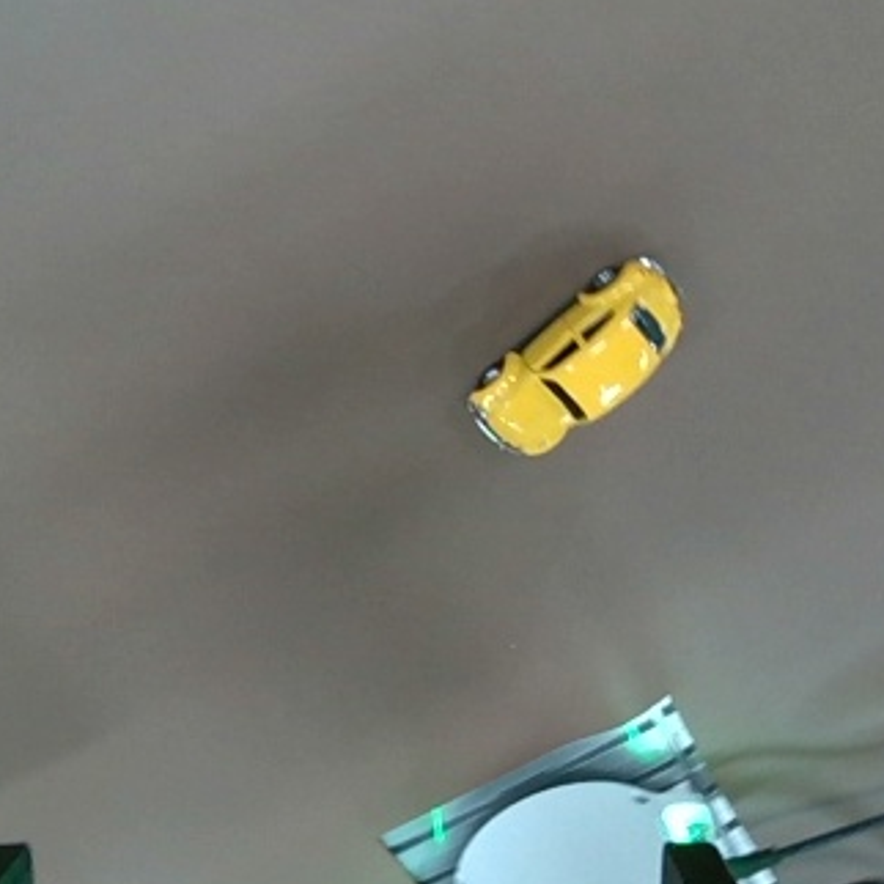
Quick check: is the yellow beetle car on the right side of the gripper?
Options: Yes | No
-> Yes
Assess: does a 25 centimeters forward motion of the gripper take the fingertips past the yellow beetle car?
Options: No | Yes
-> No
